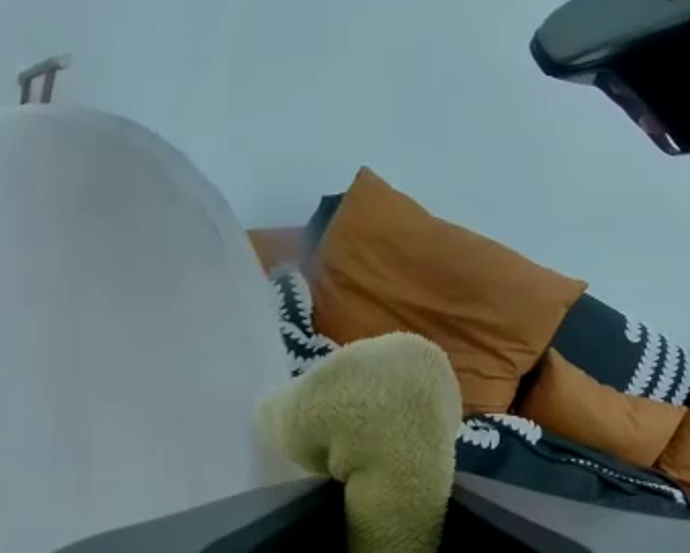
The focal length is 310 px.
> The point at (x=220, y=132) closer than the cloth seen at (x=375, y=396)?
no
> By how much does the camera's distance to the point at (x=645, y=267) exceed its distance to the point at (x=396, y=453)?
19.8 inches
> Estimate the distance from the camera to the point at (x=369, y=281).
23.0 inches
> Depth estimate for the point at (x=230, y=130), please.
37.8 inches
> what is distance between the point at (x=230, y=130) and the cloth seen at (x=375, y=396)
42.9 inches
> I'd like to know the distance between the point at (x=363, y=273) and the point at (x=369, y=281).
0.8 inches
